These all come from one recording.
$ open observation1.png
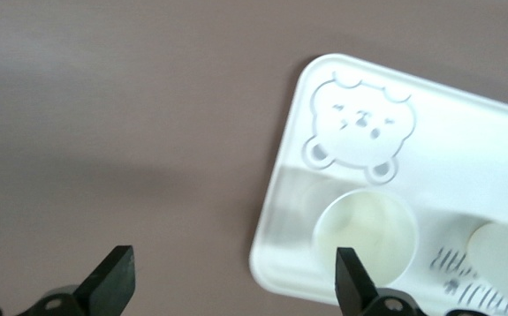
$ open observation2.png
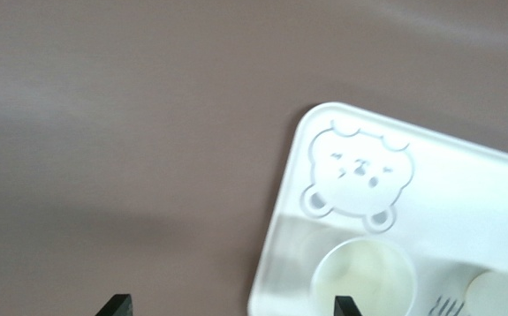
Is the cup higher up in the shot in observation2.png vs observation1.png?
no
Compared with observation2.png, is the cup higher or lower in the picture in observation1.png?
higher
